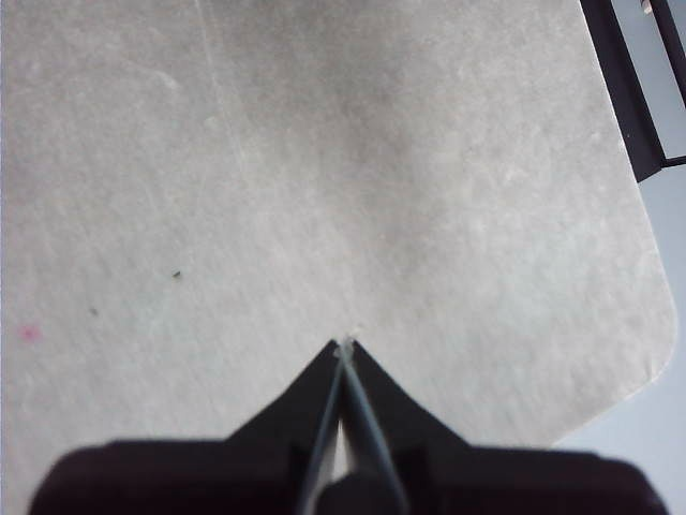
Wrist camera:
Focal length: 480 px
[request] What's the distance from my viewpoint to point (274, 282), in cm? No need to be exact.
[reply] ~33 cm
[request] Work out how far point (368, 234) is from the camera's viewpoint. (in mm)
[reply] ~353 mm
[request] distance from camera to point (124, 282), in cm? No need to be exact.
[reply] ~30 cm
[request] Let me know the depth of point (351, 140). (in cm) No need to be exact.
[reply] ~35 cm
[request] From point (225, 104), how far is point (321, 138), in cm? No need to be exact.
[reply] ~7 cm
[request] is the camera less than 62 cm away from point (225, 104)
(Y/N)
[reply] Y
